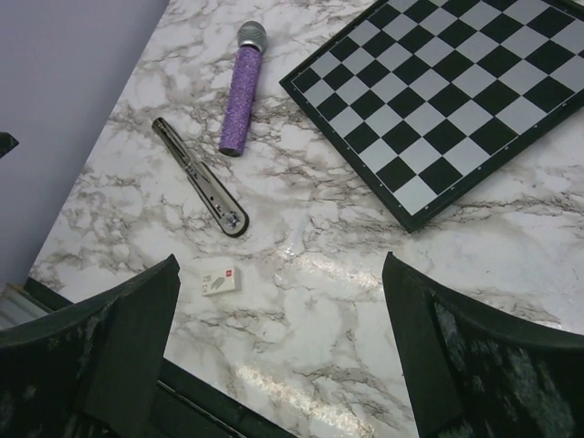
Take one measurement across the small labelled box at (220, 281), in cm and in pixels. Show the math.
Real span ≈ 3.1 cm
Edge pixels: (218, 270), (222, 293)
Span in the image = sqrt((222 - 218)^2 + (293 - 270)^2) = 23 px
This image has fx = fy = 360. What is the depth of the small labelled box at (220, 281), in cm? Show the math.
Depth = focal length * real span / span in the image = 360 * 3.1 / 23 = 48.5 cm
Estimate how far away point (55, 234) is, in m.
0.684
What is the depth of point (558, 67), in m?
0.394
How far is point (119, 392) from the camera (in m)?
0.099
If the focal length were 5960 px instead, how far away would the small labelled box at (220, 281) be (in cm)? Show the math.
Depth = focal length * real span / span in the image = 5960 * 3.1 / 23 = 803.3 cm
